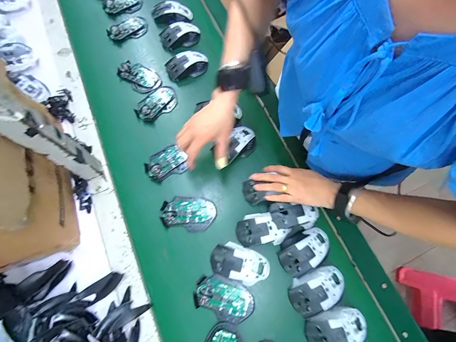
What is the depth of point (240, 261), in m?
0.44
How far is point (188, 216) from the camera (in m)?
0.47
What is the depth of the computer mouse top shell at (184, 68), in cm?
61.2
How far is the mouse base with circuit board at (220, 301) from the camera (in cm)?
43.2
